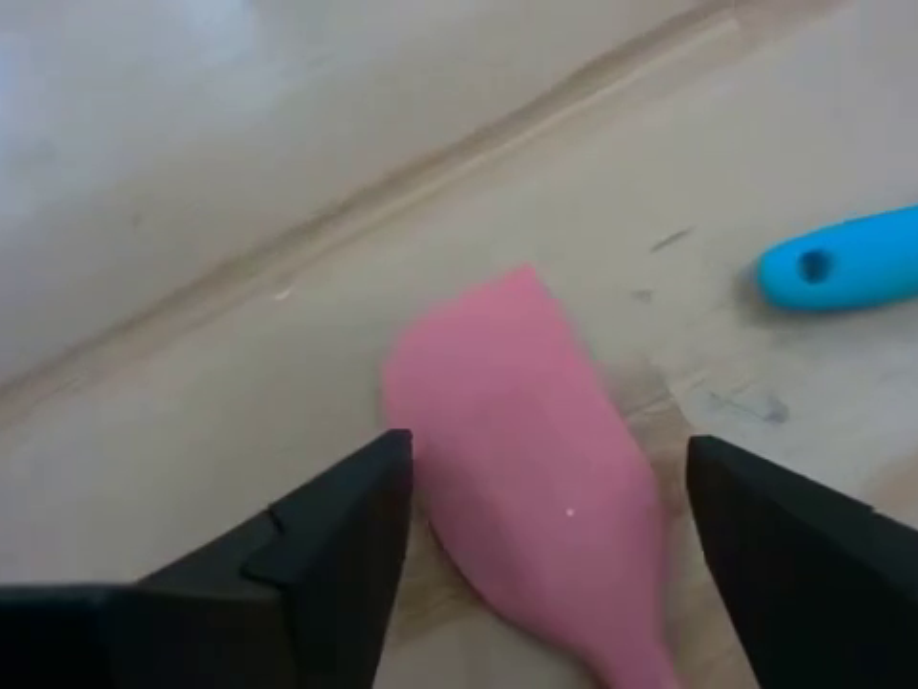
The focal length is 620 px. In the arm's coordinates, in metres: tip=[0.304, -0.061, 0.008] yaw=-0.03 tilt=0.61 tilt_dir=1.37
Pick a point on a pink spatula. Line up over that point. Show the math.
Pink spatula: at (536, 487)
Spot straight below the gripper: (540, 462)
Gap right in the image ≈ -0.001 m
Gap up in the image ≈ -0.005 m
Image right, in the arm's axes = (cos(yaw), sin(yaw)) = (cos(-0.03), sin(-0.03)) = (1.000, -0.030)
Image up, in the arm's axes = (-sin(yaw), cos(yaw)) = (0.030, 1.000)
Move = gap right × image right + gap up × image up = -0.001 × (1.000, -0.030) + (-0.005) × (0.030, 1.000) = (-0.001, -0.005) m
New position = tip + move = (0.304, -0.061) + (-0.001, -0.005) = (0.303, -0.066) m
Length of the move = √((-0.001)² + (-0.005)²) = 0.005 m
Lined up before moving (within 0.02 m)? 0.005 < 0.02, so yes
